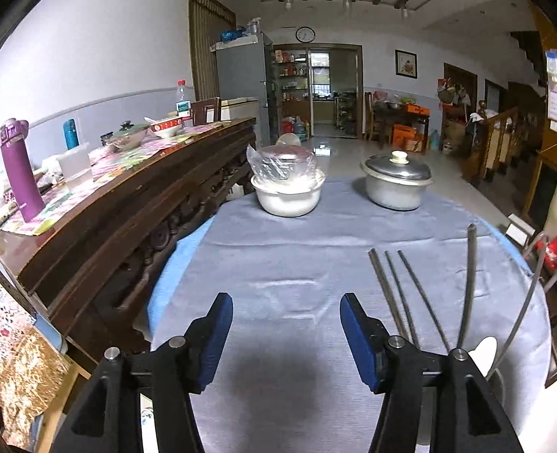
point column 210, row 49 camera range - 2.17 m
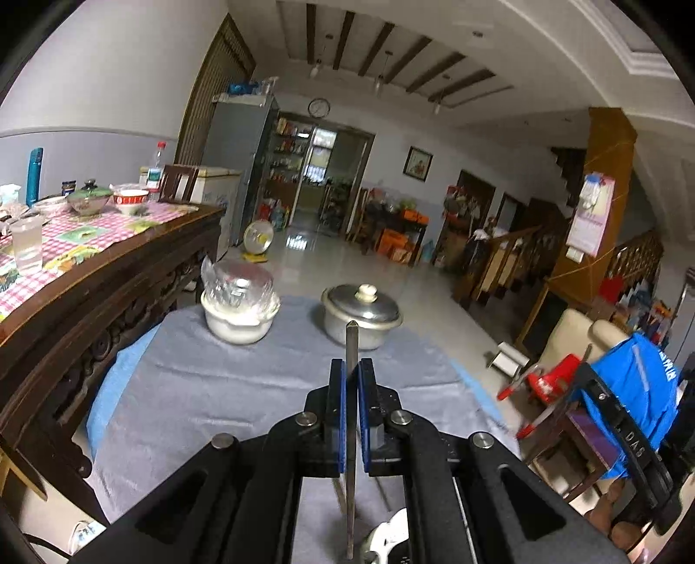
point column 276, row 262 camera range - 2.77 m
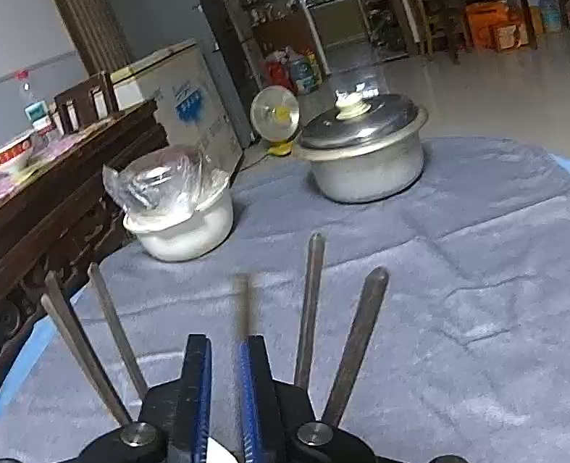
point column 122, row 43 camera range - 2.83 m
